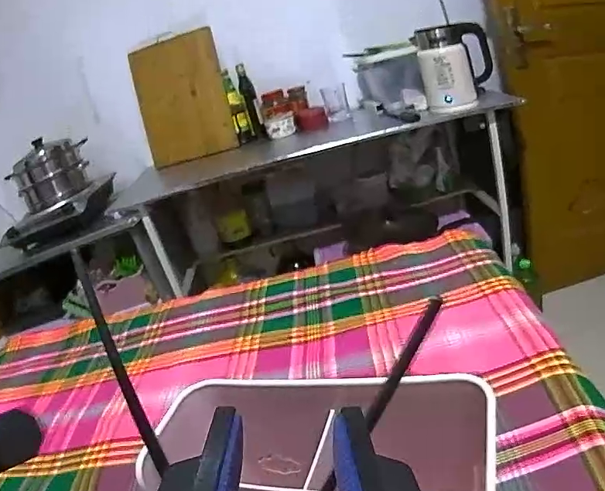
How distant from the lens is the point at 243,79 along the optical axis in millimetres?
1526

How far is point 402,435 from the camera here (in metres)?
0.194

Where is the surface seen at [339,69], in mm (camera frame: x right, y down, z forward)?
(128, -609, 1561)

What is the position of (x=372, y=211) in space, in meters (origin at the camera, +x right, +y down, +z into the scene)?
(0.224, -0.111, 1.521)

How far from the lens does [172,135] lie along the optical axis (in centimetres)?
156.9

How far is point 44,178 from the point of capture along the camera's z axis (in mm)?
1316

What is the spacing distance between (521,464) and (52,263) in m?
1.519

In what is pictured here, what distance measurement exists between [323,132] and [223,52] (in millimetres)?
478

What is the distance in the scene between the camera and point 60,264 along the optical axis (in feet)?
4.700

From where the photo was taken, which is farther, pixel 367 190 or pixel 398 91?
pixel 367 190

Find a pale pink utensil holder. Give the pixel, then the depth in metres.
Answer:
[473, 404], 0.178 metres

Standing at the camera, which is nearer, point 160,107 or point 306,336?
point 306,336

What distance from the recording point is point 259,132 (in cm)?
157.3

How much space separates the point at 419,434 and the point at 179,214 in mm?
1429

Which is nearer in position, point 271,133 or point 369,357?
point 369,357

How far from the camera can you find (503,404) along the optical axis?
1.038 ft

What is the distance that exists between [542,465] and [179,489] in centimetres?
26.5

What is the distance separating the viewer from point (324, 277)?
589mm
